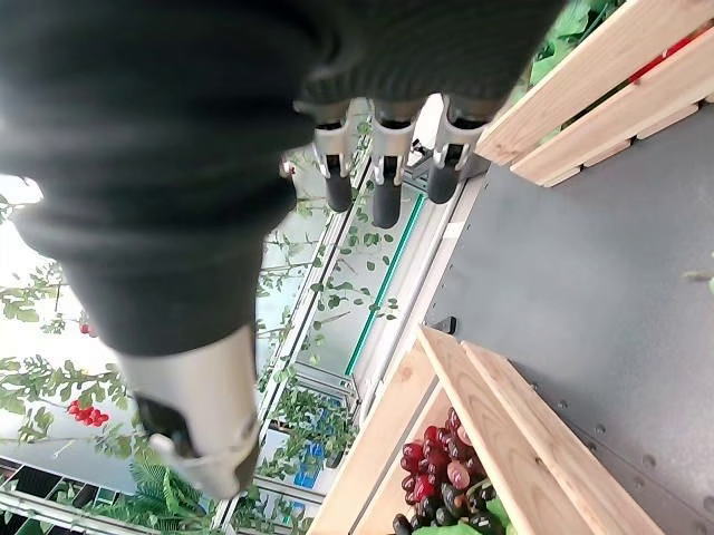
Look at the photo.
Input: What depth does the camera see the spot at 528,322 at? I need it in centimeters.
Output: 48.4 cm.
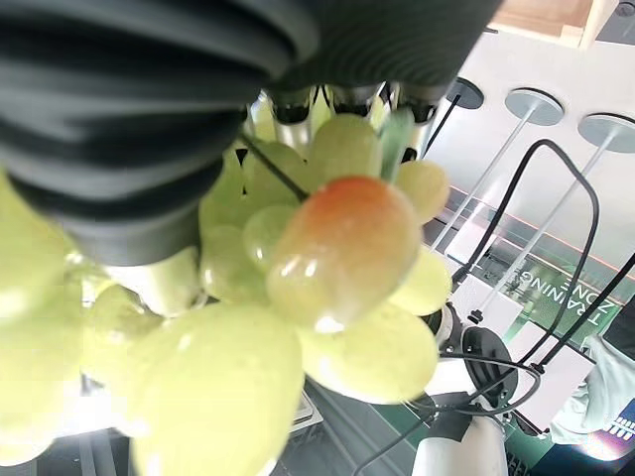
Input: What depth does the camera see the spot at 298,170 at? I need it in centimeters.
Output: 11.4 cm.
